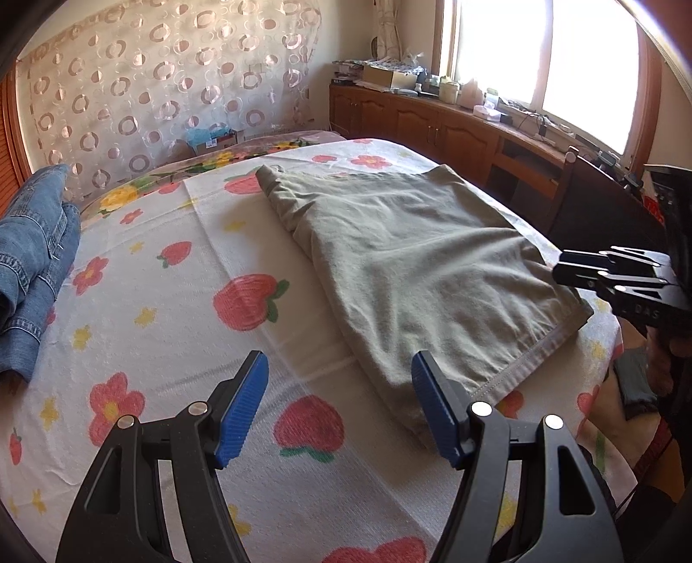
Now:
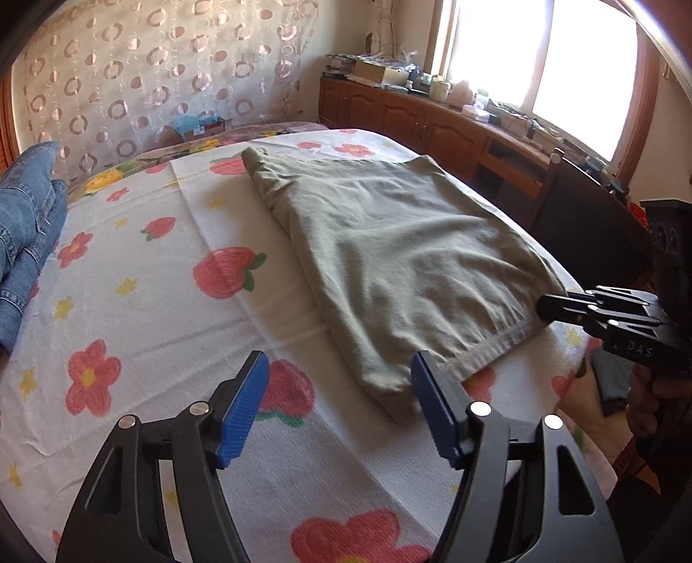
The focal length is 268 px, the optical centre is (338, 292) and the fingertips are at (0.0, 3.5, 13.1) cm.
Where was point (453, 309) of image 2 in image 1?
[481, 332]
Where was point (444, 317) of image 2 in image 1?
[473, 340]
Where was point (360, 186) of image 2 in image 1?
[380, 202]
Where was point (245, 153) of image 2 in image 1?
[259, 172]
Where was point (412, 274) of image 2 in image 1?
[438, 297]
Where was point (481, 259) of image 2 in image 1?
[506, 275]
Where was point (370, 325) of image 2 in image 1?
[398, 355]
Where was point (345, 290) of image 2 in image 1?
[373, 318]
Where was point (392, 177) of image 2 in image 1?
[412, 190]
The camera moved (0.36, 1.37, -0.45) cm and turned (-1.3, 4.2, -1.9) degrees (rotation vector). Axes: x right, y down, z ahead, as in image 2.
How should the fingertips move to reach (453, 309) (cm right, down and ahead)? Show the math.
Match in image 1: (481, 332)
Lens distortion: too large to triangulate
Depth: about 16.1 cm
Right of the camera: about 7.3 cm
Down from the camera: about 1.1 cm
Offset = (right, down, depth) - fingertips = (7.3, 1.1, 16.1) - (0.0, 3.5, 13.1) = (7.3, -2.4, 3.0) cm
Would closing now pinch that exact spot? no
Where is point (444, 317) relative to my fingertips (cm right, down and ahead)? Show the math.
Match in image 1: (473, 340)
Lens distortion: too large to triangulate
Depth: about 15.6 cm
Right of the camera: about 6.5 cm
Down from the camera: about 1.5 cm
Offset = (right, down, depth) - fingertips = (6.5, 1.5, 15.6) - (0.0, 3.5, 13.1) = (6.5, -2.0, 2.5) cm
Would closing now pinch that exact spot? no
